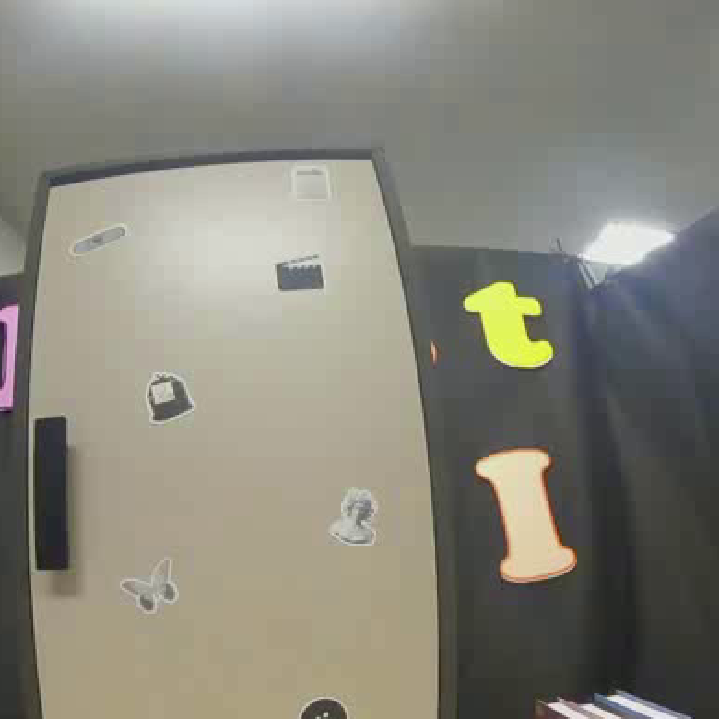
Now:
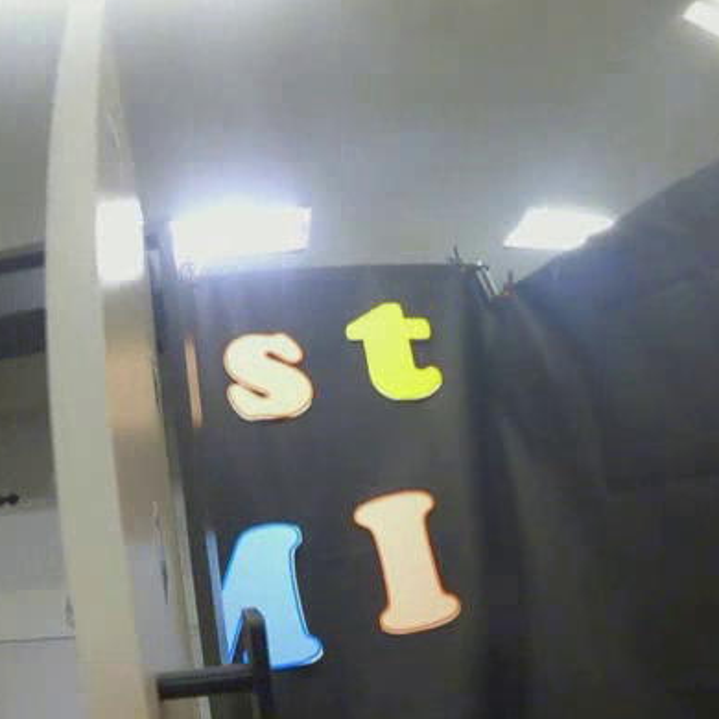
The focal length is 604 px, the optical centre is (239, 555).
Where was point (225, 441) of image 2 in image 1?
hidden
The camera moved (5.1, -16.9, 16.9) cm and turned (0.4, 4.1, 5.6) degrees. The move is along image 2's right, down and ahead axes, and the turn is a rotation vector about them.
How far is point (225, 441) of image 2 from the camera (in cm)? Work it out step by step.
Match in image 1: hidden, so can't triangulate
Estimated depth ~ 116.3 cm
